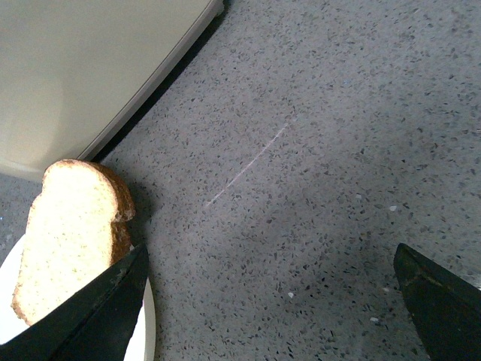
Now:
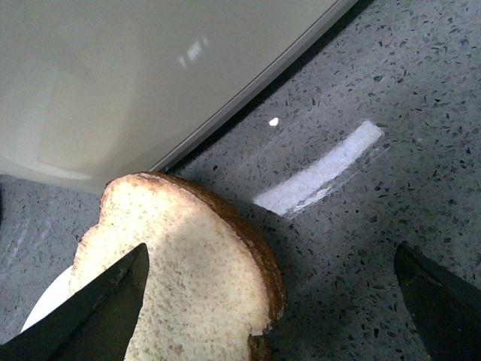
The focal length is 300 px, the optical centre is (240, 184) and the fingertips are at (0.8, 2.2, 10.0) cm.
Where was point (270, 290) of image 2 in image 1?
[120, 198]
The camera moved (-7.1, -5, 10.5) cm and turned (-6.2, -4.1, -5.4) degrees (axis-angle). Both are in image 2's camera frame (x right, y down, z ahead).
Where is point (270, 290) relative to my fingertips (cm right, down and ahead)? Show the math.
Same point in image 1: (120, 198)
Lens distortion: small
Corrected for the turn = (120, 198) rotated by (6.2, 4.1, 5.4) degrees = (145, 155)
Disparity in y = 155 − 290 = -135 px
Pixels from centre = 155 − 184 = -29 px
Depth = (focal length × move down − pixels from centre × move ahead) ÷ disparity = (300 × (-5) − (-29) × 10.5) ÷ (-135) = (-1500 − (-304.5)) ÷ (-135) = -1195.5 ÷ (-135) = 8.9 cm
Right of the camera = (x − centre x) × depth ÷ focal length = (270 − 240) × 8.9 ÷ 300 = 0.9 cm
Down from the camera = (y − centre y) × depth ÷ focal length = (290 − 184) × 8.9 ÷ 300 = 3.1 cm
Offset = (right, down, depth) − fingertips = (0.9, 3.1, 8.9) − (0.8, 2.2, 10.0) = (0.1, 0.9, -1.1) cm
Would the fingertips close on that exact spot? yes
